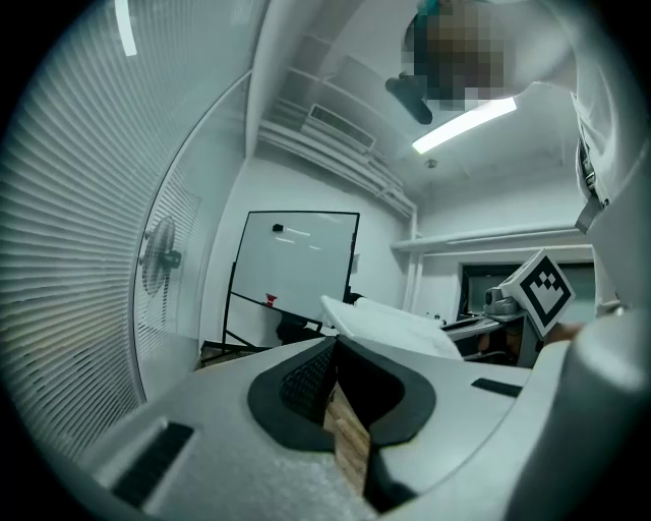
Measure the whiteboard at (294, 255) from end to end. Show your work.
Physical size: about 84.4 cm
Endpoints: (284, 311), (303, 212)
Size in the image = sqrt((303 - 284)^2 + (311 - 212)^2) = 101 px
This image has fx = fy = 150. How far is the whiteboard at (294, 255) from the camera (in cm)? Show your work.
Depth = focal length * physical size / size in the image = 150 * 84.4 / 101 = 125.3 cm
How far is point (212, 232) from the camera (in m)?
1.232
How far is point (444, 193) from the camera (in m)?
2.337
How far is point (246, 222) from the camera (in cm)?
148.4
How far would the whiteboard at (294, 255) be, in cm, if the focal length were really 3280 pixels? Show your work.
Depth = focal length * physical size / size in the image = 3280 * 84.4 / 101 = 2740.9 cm
